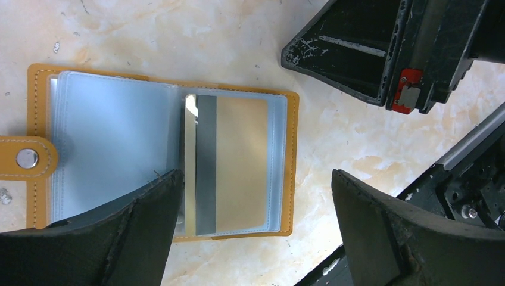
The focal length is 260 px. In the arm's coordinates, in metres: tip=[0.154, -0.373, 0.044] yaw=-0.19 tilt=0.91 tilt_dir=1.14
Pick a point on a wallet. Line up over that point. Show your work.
Wallet: pixel (123, 127)
Going straight down, the gripper lands at: (249, 173)
Offset right in the image: about -0.073 m
Offset up in the image: about 0.028 m
Image right, in the arm's axes = (cos(yaw), sin(yaw)) = (cos(-0.19), sin(-0.19)) = (0.982, -0.189)
Image up, in the arm's axes = (-sin(yaw), cos(yaw)) = (0.189, 0.982)
Move = offset right * image right + offset up * image up = -0.073 * (0.982, -0.189) + 0.028 * (0.189, 0.982) = (-0.066, 0.041) m
New position = tip + move = (0.154, -0.373) + (-0.066, 0.041) = (0.088, -0.332) m
Length of the move = sqrt((-0.066)^2 + 0.041^2) = 0.078 m
Lined up to begin with (within 0.02 m)? 0.078 >= 0.02, so no
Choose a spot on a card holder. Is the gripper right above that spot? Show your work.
Card holder: pixel (276, 217)
Going straight down, the gripper lands at: (249, 173)
Offset right in the image: about 0.022 m
Offset up in the image: about -0.033 m
Image right, in the arm's axes = (cos(yaw), sin(yaw)) = (cos(-0.19), sin(-0.19)) = (0.982, -0.189)
Image up, in the arm's axes = (-sin(yaw), cos(yaw)) = (0.189, 0.982)
Move = offset right * image right + offset up * image up = 0.022 * (0.982, -0.189) + (-0.033) * (0.189, 0.982) = (0.015, -0.037) m
New position = tip + move = (0.154, -0.373) + (0.015, -0.037) = (0.169, -0.410) m
Length of the move = sqrt(0.015^2 + (-0.037)^2) = 0.040 m
Lined up (within 0.02 m)? 0.040 >= 0.02, so no
